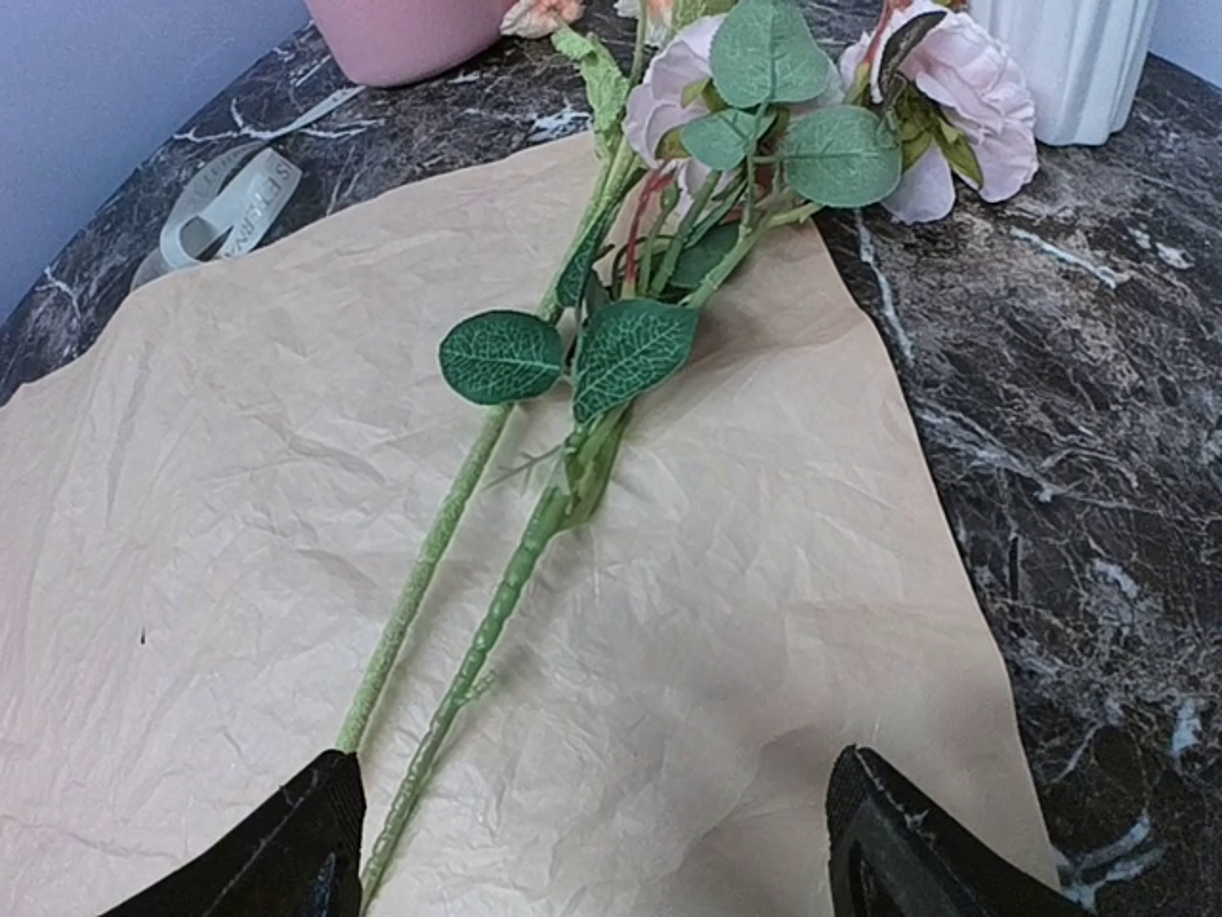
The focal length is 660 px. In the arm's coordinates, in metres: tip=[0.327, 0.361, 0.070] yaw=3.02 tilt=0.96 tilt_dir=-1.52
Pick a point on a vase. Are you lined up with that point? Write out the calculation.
Vase: pixel (388, 42)
Going straight down, the gripper lands at: (653, 788)
Error right in the image ≈ -0.117 m
Error up in the image ≈ 0.335 m
Image right, in the arm's axes = (cos(yaw), sin(yaw)) = (cos(3.02), sin(3.02)) = (-0.993, 0.121)
Image up, in the arm's axes = (-sin(yaw), cos(yaw)) = (-0.121, -0.993)
Move = error right × image right + error up × image up = -0.117 × (-0.993, 0.121) + 0.335 × (-0.121, -0.993) = (0.076, -0.347) m
Goal = tip + move = (0.327, 0.361) + (0.076, -0.347) = (0.403, 0.014) m
Length of the move = √(0.076² + (-0.347)²) = 0.355 m
Lined up (within 0.02 m)? 0.355 ≥ 0.02, so no
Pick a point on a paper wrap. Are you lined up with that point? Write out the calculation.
Paper wrap: pixel (222, 486)
Going straight down, the gripper lands at: (653, 788)
Error right in the image ≈ -0.159 m
Error up in the image ≈ 0.097 m
Image right, in the arm's axes = (cos(yaw), sin(yaw)) = (cos(3.02), sin(3.02)) = (-0.993, 0.121)
Image up, in the arm's axes = (-sin(yaw), cos(yaw)) = (-0.121, -0.993)
Move = error right × image right + error up × image up = -0.159 × (-0.993, 0.121) + 0.097 × (-0.121, -0.993) = (0.146, -0.116) m
Goal = tip + move = (0.327, 0.361) + (0.146, -0.116) = (0.473, 0.245) m
Length of the move = √(0.146² + (-0.116)²) = 0.186 m
Lined up (within 0.02 m)? 0.186 ≥ 0.02, so no
